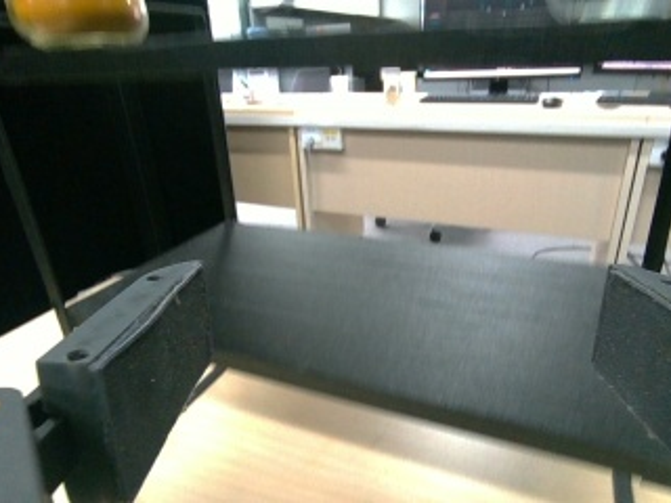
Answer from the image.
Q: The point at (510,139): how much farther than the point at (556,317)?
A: Around 1.075m
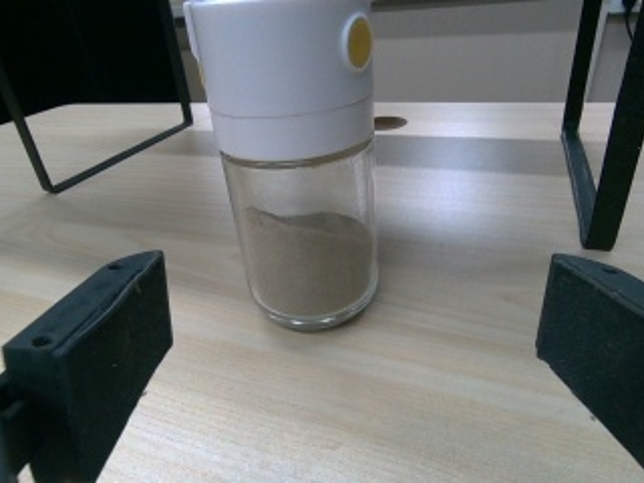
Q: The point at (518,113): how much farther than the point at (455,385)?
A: Around 0.339m
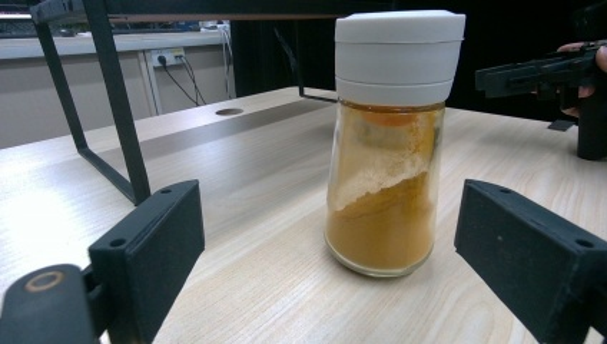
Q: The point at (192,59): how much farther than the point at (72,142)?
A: Around 1.016m
